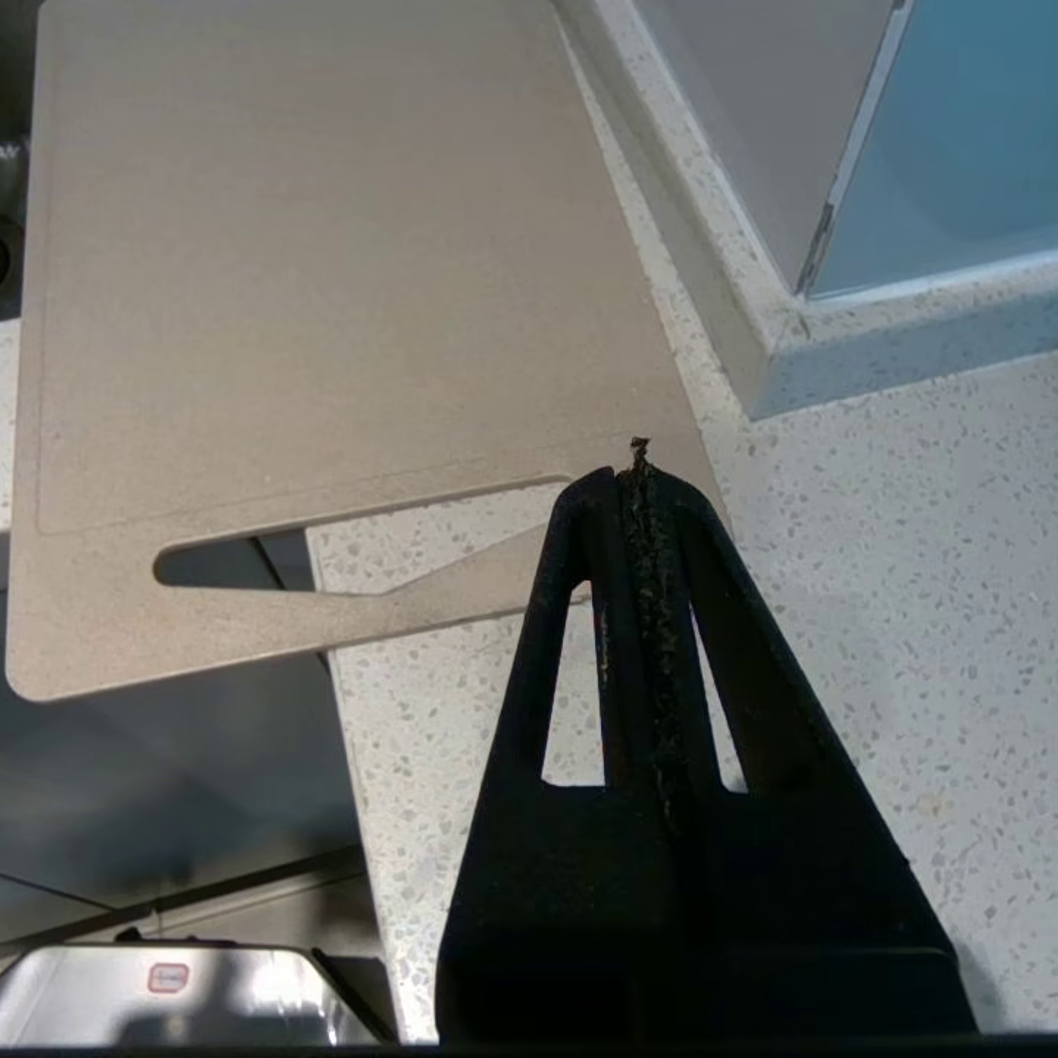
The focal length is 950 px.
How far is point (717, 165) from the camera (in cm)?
33.5
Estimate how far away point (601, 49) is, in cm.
38.4
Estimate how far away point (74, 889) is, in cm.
82.4
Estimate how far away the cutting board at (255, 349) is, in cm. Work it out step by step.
Physical span ≈ 24.9 cm
Edges: (21, 349), (669, 349)
Apparent span = 669 - 21 = 648 px
Depth = focal length * physical span / apparent span = 950 * 24.9 / 648 = 36.5 cm
